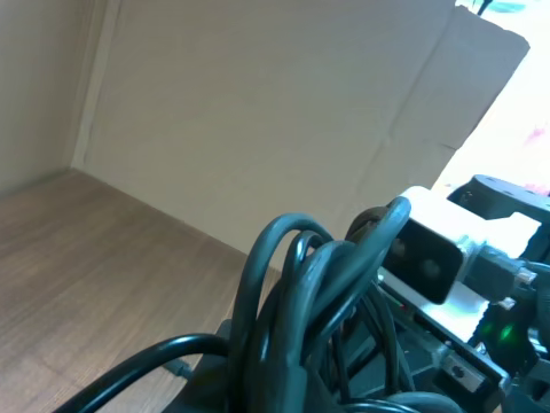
1. 0.089 meters — is the spot at <430, 195> closer than that to the camera? Yes or no?
No
2. The spot at <288, 118> nearer to the lens than the spot at <80, 156>? Yes or no?
Yes
3. How far off is the spot at <144, 67> from the spot at <454, 299>? In meters, please.
0.822
4. Do you think the spot at <444, 235> or the spot at <53, 152> is closer to the camera?
spot at <444, 235>
5. Could you estimate how far the spot at <144, 67> is from the camera? In meters, please.
0.819
